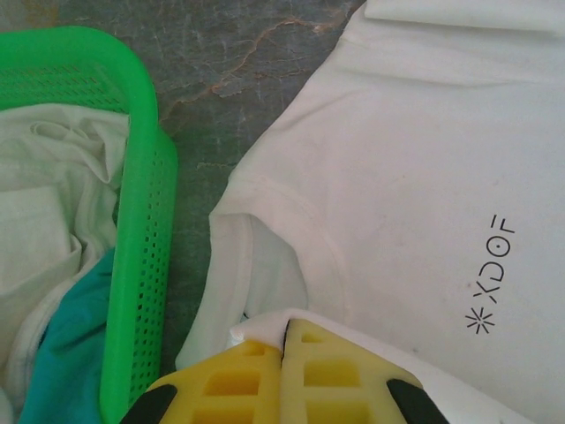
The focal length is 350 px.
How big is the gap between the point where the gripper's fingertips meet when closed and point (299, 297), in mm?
165

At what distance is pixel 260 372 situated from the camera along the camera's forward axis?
0.225ft

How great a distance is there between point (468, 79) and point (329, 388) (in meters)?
0.253

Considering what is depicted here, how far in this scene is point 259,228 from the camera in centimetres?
26.8

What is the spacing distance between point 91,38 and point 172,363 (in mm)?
236

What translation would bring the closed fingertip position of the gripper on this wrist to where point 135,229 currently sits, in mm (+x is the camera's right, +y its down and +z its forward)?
(-79, -26, 95)

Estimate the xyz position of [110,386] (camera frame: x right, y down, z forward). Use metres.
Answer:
(-0.086, 0.089, 0.176)

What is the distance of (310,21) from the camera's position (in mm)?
276

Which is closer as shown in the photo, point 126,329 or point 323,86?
point 126,329

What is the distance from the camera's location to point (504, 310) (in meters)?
0.222

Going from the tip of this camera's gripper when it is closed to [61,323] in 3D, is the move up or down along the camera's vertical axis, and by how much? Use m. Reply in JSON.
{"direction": "down", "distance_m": 0.029}

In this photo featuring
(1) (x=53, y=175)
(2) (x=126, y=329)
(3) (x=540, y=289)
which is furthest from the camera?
(1) (x=53, y=175)

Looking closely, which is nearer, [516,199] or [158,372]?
[516,199]

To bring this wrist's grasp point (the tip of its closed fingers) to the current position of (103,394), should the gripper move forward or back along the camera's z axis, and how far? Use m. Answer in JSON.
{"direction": "forward", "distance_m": 0.083}

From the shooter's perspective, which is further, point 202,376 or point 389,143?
point 389,143

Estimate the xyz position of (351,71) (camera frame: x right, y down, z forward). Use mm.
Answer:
(56, -107, 263)

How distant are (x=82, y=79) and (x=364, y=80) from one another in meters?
0.201

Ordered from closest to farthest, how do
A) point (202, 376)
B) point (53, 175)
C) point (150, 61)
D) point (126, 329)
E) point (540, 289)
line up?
1. point (202, 376)
2. point (126, 329)
3. point (540, 289)
4. point (53, 175)
5. point (150, 61)

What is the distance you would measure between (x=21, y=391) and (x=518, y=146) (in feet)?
1.128

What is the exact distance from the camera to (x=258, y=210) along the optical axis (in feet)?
0.784

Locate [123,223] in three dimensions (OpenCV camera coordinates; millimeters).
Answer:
(-84, 6, 188)

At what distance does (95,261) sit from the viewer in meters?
0.249

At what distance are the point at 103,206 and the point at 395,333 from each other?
0.240 meters

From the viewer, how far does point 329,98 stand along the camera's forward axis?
0.870 ft

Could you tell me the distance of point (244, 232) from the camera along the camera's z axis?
270 mm

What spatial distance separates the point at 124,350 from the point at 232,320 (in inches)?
3.74

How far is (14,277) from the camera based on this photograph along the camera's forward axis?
0.221 m
